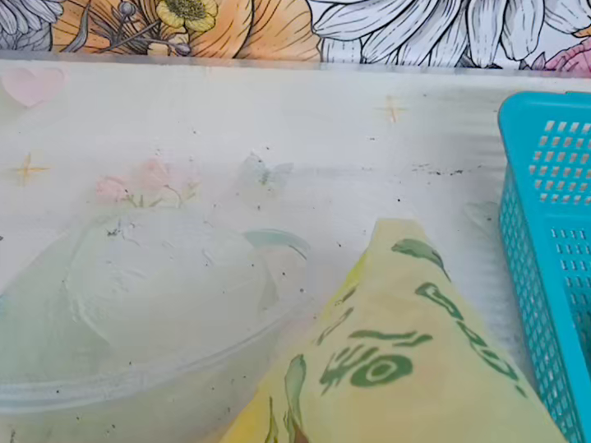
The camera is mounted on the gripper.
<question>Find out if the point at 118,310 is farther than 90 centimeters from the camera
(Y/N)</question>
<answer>N.</answer>
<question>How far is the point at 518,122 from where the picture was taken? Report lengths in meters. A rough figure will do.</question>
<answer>About 0.41 meters.</answer>
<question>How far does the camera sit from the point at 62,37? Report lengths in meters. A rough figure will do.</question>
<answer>About 0.57 meters.</answer>
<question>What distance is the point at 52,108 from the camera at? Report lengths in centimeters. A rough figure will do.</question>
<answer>About 51 centimeters.</answer>
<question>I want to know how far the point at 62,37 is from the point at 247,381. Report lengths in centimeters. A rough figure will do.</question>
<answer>About 38 centimeters.</answer>
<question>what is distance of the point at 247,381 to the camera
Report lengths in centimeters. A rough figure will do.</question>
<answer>About 39 centimeters.</answer>
